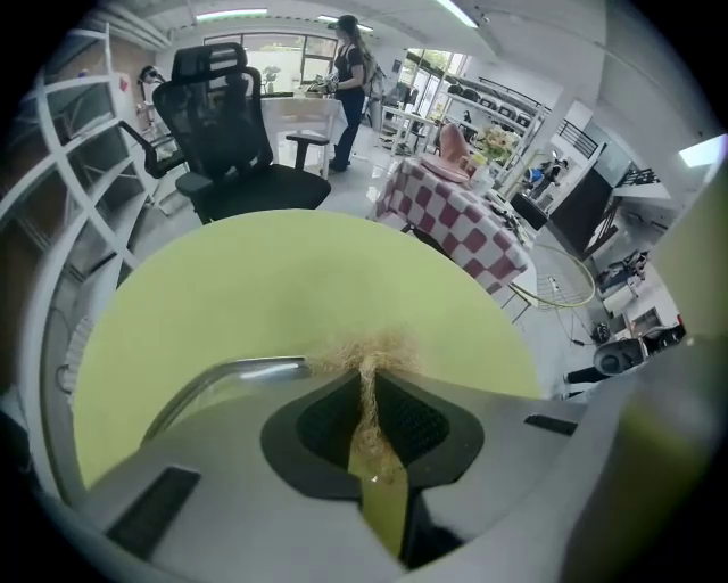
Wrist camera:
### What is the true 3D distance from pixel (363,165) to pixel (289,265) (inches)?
approx. 102.0 inches

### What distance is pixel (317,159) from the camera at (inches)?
approx. 75.7 inches

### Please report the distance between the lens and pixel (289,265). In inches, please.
approx. 6.7 inches

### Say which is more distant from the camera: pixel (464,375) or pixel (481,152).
pixel (481,152)

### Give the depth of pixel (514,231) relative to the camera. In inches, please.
approx. 21.0 inches

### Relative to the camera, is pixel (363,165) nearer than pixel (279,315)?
no

